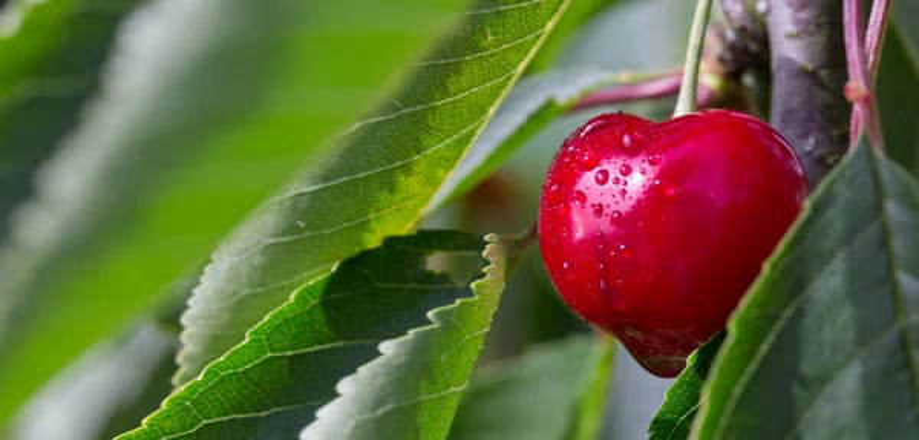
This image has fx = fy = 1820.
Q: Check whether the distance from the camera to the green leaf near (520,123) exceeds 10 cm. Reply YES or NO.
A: YES
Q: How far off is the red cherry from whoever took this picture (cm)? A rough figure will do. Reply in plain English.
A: The camera is 16 cm from the red cherry.
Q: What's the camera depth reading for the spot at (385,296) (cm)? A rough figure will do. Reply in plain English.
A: I'd say 18 cm.
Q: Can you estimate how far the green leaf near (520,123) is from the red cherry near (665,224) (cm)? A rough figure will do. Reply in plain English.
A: Approximately 4 cm.
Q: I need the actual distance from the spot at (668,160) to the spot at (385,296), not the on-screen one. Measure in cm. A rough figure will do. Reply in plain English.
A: I'd say 3 cm.
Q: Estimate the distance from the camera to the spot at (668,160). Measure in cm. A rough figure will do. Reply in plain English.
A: Approximately 16 cm.
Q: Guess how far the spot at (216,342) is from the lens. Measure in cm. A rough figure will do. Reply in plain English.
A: It's about 18 cm away.
